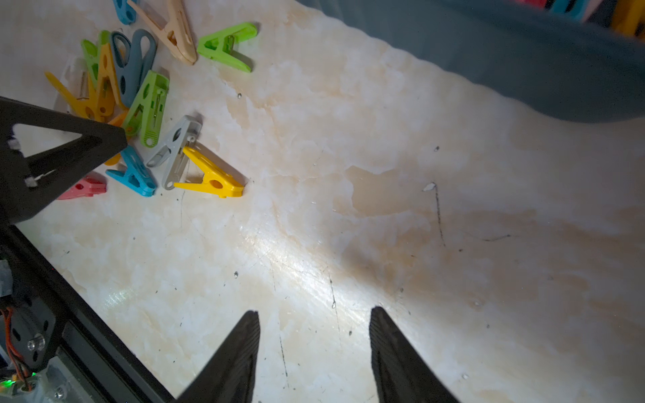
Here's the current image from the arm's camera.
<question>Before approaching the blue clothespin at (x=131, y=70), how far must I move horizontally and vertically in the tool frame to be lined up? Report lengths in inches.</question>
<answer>Move 6.0 in to the left and 3.6 in up.</answer>
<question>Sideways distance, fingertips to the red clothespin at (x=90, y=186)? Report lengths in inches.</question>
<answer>8.0 in to the left, more or less.</answer>
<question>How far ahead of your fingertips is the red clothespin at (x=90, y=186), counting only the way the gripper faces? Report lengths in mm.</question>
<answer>120 mm.</answer>
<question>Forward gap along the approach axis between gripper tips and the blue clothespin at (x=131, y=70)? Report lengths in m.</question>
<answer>Approximately 0.143 m.</answer>
